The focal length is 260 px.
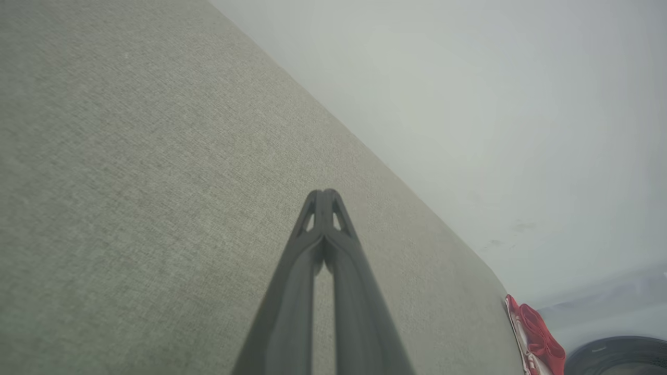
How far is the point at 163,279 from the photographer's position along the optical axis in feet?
0.482

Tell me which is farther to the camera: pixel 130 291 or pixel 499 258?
pixel 499 258

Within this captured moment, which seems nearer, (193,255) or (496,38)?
(193,255)

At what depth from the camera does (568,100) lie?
1.842 feet

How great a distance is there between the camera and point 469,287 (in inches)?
16.25

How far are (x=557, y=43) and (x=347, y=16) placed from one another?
43.5 cm

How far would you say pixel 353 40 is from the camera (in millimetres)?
548

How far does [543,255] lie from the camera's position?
2.805ft

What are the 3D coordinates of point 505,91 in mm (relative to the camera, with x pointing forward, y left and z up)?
(570, -388, 199)

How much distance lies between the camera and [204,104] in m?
0.234

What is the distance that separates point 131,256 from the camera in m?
0.141

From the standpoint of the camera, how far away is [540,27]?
1.607 ft

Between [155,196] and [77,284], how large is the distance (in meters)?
0.062

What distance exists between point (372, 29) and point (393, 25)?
0.042 metres

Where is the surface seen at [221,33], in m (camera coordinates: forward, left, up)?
(0.333, 0.150, 0.193)

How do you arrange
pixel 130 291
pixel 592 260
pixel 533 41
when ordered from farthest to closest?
1. pixel 592 260
2. pixel 533 41
3. pixel 130 291

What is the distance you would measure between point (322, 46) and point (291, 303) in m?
0.598

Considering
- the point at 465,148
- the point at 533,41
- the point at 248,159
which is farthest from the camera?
the point at 465,148

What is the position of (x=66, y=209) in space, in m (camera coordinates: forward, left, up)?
(0.131, 0.146, -0.017)

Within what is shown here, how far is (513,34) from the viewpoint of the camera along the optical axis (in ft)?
1.653

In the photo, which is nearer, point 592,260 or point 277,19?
point 277,19

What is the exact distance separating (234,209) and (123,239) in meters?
0.071

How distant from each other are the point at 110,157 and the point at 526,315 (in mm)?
701
